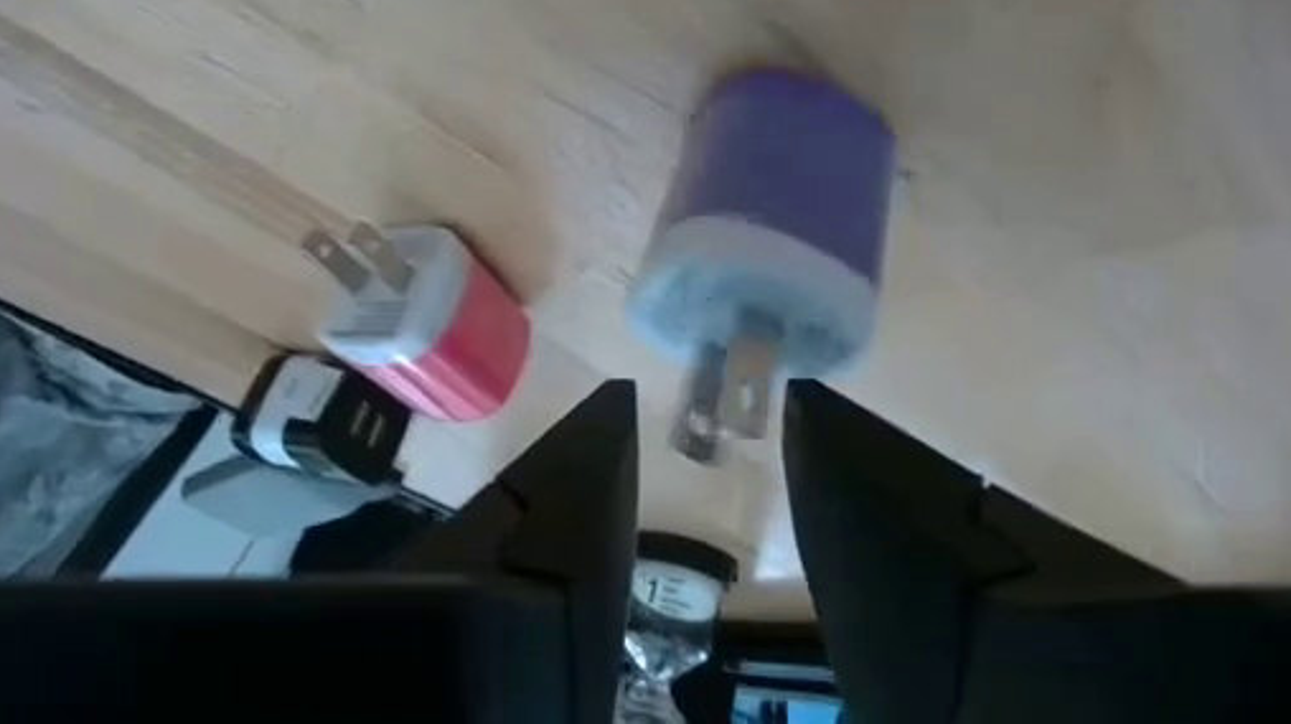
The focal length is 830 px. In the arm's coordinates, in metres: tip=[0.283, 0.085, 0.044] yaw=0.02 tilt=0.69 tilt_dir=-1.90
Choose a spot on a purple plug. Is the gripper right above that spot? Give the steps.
Purple plug: at (766, 229)
Where the gripper would land: (720, 373)
Offset right in the picture: about 0.001 m
Offset up in the picture: about 0.014 m
Picture right, in the arm's axes = (cos(yaw), sin(yaw)) = (cos(0.02), sin(0.02)) = (1.000, 0.020)
Picture up, in the arm's axes = (-sin(yaw), cos(yaw)) = (-0.020, 1.000)
Move = offset right * picture right + offset up * picture up = 0.001 * (1.000, 0.020) + 0.014 * (-0.020, 1.000) = (0.001, 0.014) m
Target = tip + move = (0.283, 0.085) + (0.001, 0.014) = (0.284, 0.099) m
Length of the move = sqrt(0.001^2 + 0.014^2) = 0.014 m
Lined up (within 0.02 m)? 0.014 < 0.02, so yes
